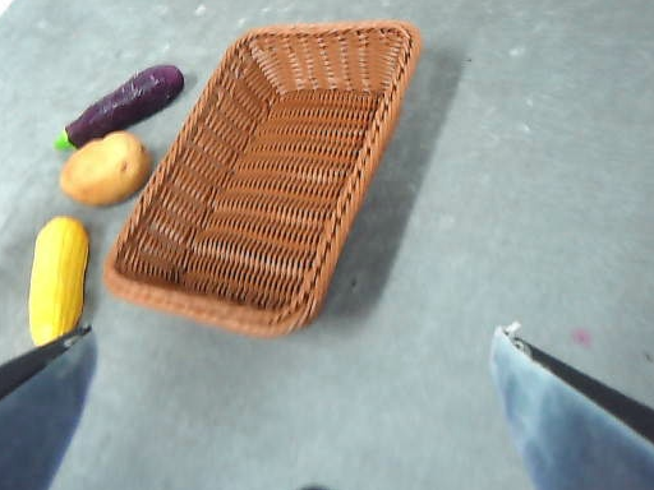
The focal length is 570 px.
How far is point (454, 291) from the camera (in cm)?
40.3
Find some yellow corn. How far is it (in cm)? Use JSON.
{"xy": [58, 278], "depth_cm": 51.0}
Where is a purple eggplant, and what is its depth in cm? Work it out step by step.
Position in the image: (125, 103)
Edges: (68, 140), (181, 72)
Size in the image = √((181 − 68)² + (140 − 72)²) = 132 px
Real size ≈ 14.6 cm
Distance = focal length × real size / size in the image = 570 × 14.6 / 132 = 63.0 cm
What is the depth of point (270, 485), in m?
0.379
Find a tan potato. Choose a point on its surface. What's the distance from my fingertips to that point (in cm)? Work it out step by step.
Where the fingertips would meet: pixel (307, 341), depth ≈ 13.4 cm
Tan potato: pixel (107, 169), depth ≈ 55.1 cm
Forward = object depth − fingertip depth = 55.1 − 13.4 = 41.7 cm
Right of the fingertips ≈ -19.1 cm
Down from the fingertips ≈ -8.5 cm
Total distance = √(forward² + right² + down²) = √(41.7² + (-19.1)² + (-8.5)²) = 46.6 cm
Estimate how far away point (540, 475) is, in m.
0.112
